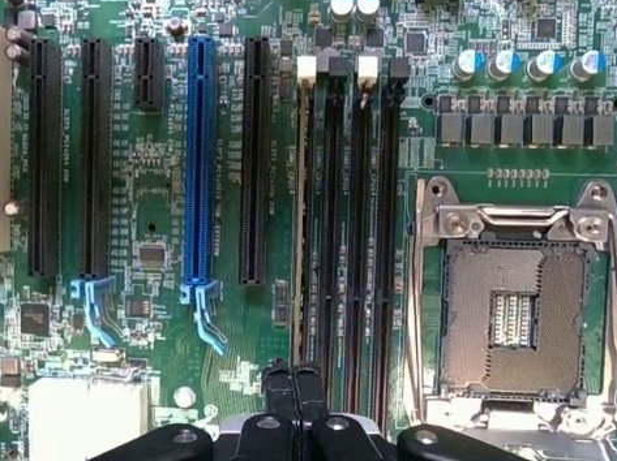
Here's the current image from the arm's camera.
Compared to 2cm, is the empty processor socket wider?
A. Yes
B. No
A
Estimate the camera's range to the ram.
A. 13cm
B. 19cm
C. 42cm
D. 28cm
B
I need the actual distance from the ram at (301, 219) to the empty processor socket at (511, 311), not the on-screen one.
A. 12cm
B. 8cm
B
